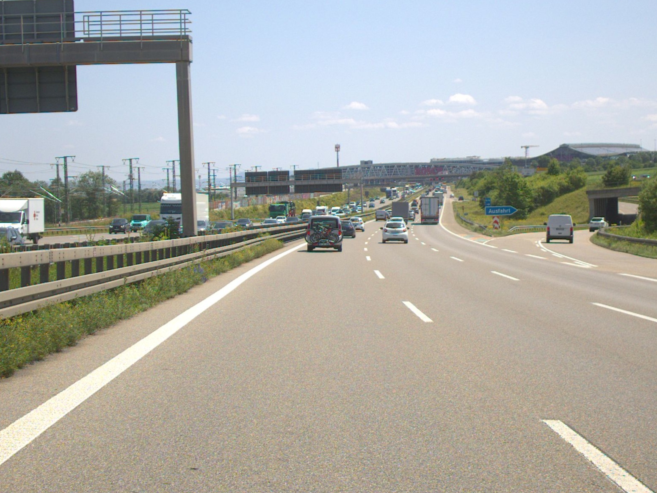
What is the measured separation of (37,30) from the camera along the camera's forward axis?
179 feet

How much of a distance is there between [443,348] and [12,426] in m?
8.38

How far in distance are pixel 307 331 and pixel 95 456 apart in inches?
452

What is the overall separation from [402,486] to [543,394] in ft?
16.4

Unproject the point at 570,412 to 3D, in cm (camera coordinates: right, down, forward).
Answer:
(202, 137, 1212)

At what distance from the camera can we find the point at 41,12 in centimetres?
5520

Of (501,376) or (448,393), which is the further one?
(501,376)

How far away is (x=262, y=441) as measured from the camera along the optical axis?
10.3 m

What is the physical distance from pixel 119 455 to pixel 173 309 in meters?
16.2

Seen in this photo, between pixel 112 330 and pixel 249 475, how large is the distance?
11.5m

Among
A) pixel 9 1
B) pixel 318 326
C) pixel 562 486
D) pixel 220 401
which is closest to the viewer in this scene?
pixel 562 486

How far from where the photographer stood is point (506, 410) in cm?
1224

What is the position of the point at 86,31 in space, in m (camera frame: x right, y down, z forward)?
(-9.23, -8.12, 55.15)

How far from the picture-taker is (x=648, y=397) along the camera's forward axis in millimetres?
13236

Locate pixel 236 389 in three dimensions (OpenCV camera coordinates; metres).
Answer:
(-0.86, 1.33, 13.62)

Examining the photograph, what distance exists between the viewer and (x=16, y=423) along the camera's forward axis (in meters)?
11.1

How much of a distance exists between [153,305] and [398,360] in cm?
907

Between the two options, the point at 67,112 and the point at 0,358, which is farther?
the point at 67,112

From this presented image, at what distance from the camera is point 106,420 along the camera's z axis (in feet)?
37.0

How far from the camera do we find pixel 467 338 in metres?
20.1

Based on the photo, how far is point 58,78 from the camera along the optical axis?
55.2 metres

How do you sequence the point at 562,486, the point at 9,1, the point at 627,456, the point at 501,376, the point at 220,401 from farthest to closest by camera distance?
the point at 9,1 → the point at 501,376 → the point at 220,401 → the point at 627,456 → the point at 562,486

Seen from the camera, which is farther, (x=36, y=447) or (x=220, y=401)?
(x=220, y=401)
